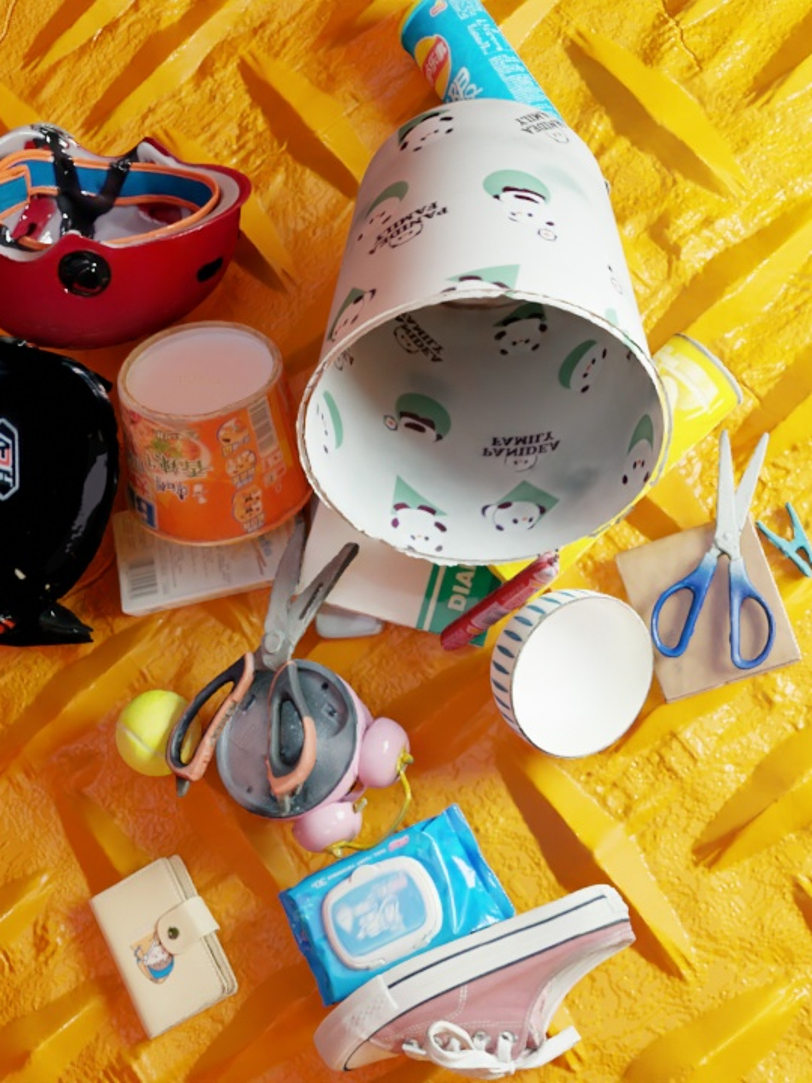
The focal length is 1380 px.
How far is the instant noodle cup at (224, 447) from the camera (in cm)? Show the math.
Edges: (212, 321), (212, 544)
Real size across the view ~ 16.7 cm
Size in the image = 544 - 321 = 223 px
Depth = focal length * real size / size in the image = 1380 * 16.7 / 223 = 103.3 cm
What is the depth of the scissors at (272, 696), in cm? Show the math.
Edges: (305, 525), (232, 798)
Real size across the view ~ 20.6 cm
Size in the image = sqrt((305 - 232)**2 + (798 - 525)**2) = 283 px
Depth = focal length * real size / size in the image = 1380 * 20.6 / 283 = 100.5 cm
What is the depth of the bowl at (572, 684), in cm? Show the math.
Edges: (569, 589), (569, 759)
Real size across the view ~ 11.9 cm
Size in the image = 759 - 589 = 170 px
Depth = focal length * real size / size in the image = 1380 * 11.9 / 170 = 96.6 cm
